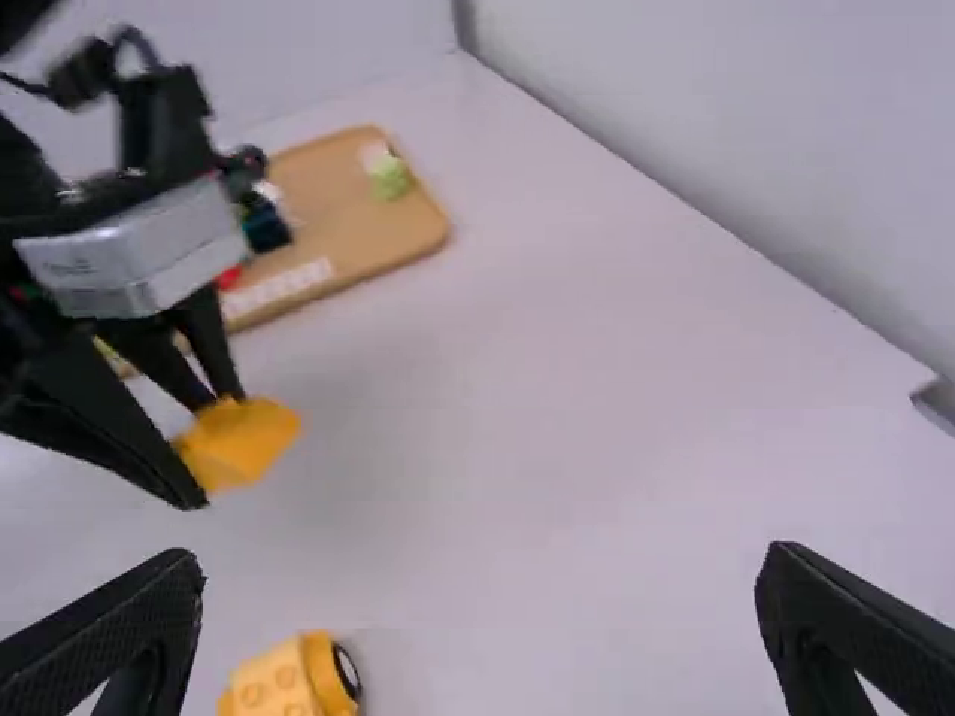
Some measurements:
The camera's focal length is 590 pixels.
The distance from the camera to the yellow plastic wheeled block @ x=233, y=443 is 8.3 inches.
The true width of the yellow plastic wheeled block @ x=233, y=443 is 1.5 inches.
